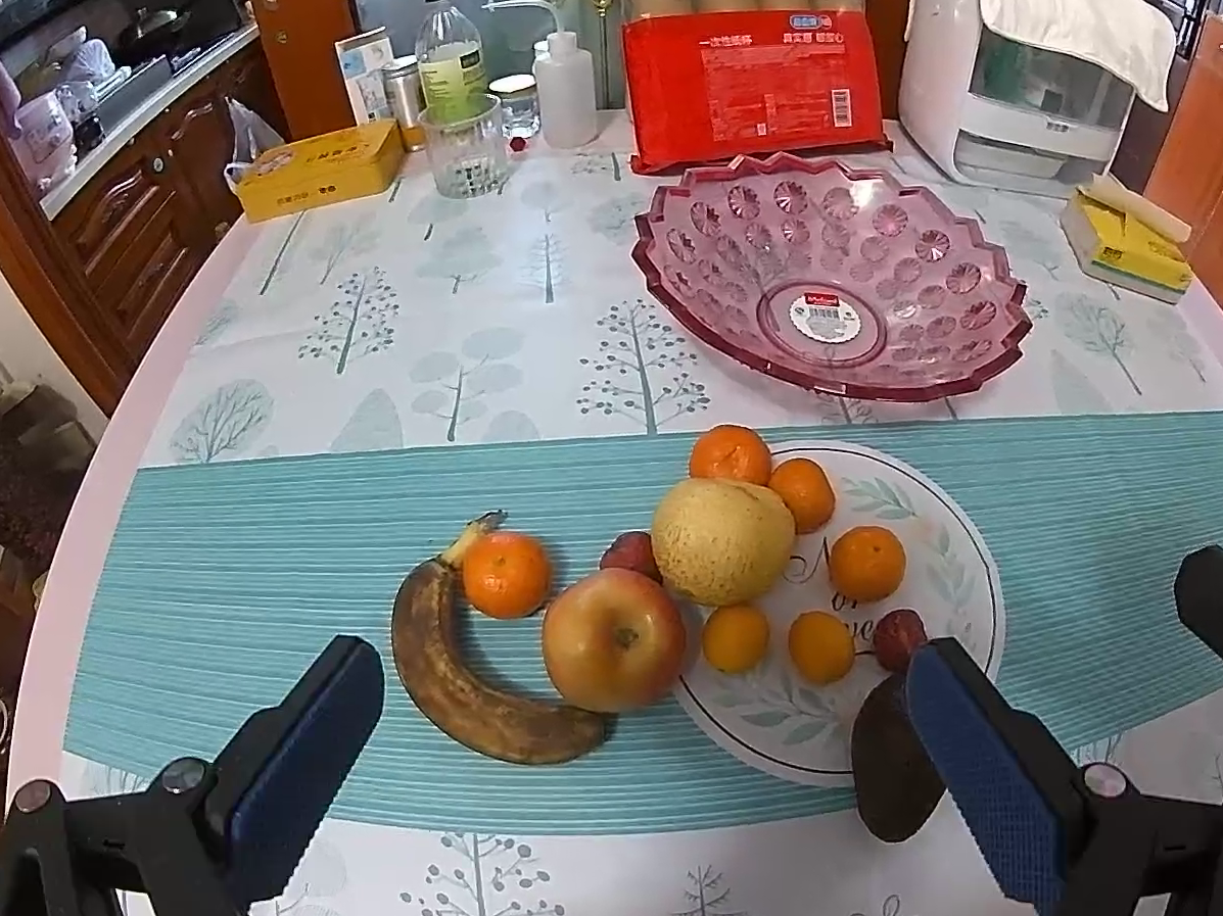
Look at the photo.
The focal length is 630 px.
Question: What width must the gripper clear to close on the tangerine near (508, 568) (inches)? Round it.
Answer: About 2 inches

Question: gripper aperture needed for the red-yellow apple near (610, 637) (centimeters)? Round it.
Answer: About 6 centimeters

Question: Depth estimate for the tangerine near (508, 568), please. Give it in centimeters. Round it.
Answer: About 30 centimeters

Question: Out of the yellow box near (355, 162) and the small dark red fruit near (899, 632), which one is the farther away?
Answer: The yellow box

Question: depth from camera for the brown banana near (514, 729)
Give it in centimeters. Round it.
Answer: About 26 centimeters

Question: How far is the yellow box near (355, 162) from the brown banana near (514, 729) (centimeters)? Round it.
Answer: About 57 centimeters

